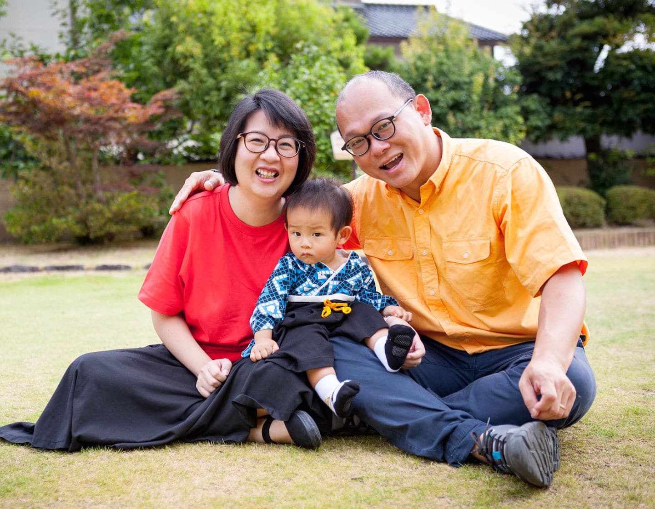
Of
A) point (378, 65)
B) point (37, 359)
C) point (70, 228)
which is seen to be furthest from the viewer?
point (378, 65)

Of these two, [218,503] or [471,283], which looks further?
[471,283]

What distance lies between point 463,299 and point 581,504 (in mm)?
882

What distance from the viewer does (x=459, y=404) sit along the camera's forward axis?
2.24 m

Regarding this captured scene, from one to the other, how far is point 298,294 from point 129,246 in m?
8.82

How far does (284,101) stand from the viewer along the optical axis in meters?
2.50

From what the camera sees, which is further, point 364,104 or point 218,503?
point 364,104

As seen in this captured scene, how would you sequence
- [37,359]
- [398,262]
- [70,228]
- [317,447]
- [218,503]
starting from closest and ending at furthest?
[218,503] → [317,447] → [398,262] → [37,359] → [70,228]

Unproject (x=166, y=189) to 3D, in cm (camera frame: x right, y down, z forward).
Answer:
(-280, -112, 1102)

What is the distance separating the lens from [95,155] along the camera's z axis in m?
10.2

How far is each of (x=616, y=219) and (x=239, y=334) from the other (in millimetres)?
11665

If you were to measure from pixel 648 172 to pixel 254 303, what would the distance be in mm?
13967

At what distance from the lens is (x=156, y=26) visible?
11.6m

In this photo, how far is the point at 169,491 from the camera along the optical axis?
183cm

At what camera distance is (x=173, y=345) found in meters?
2.48

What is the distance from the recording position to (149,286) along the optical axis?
8.10 ft

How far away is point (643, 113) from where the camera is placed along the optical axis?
12.8 m

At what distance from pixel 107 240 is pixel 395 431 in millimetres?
9591

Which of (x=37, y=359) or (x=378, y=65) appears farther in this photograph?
(x=378, y=65)

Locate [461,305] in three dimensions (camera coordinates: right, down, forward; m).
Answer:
(0.51, 0.19, 2.42)

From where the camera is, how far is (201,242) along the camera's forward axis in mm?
2521

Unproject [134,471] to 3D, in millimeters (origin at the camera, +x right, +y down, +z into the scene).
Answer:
(-607, 683, 2004)

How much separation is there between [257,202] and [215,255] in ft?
0.88
